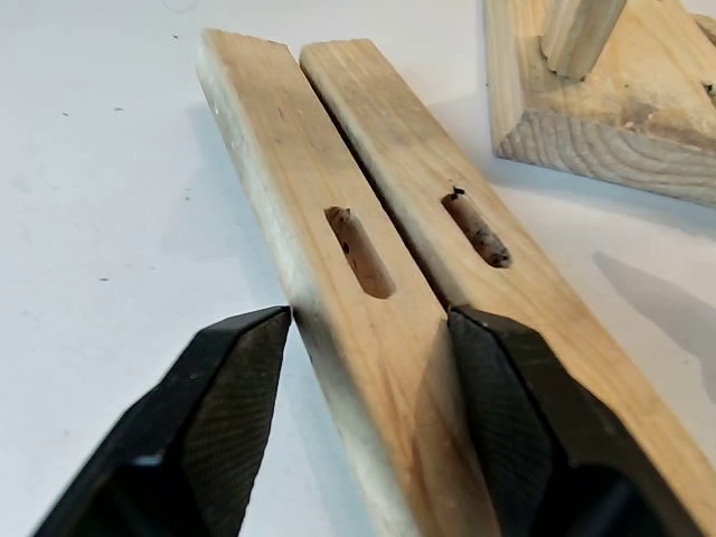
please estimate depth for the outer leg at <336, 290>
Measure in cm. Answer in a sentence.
The depth at the outer leg at <336, 290> is 8.6 centimetres.
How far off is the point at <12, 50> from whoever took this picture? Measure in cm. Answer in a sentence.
The camera's distance to the point at <12, 50> comes out to 14.7 centimetres.
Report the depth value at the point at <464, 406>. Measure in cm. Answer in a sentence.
The point at <464, 406> sits 8.1 centimetres from the camera.
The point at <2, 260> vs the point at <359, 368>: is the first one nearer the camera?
No.
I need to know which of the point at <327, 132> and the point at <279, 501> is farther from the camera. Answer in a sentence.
Of the point at <327, 132> and the point at <279, 501>, the camera is farther from the point at <327, 132>.
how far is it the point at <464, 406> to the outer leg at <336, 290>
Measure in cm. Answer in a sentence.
The segment joining the point at <464, 406> and the outer leg at <336, 290> has a length of 4.2 centimetres.
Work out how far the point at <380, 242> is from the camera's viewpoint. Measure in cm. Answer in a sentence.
The z-distance from the camera to the point at <380, 242> is 9.7 centimetres.
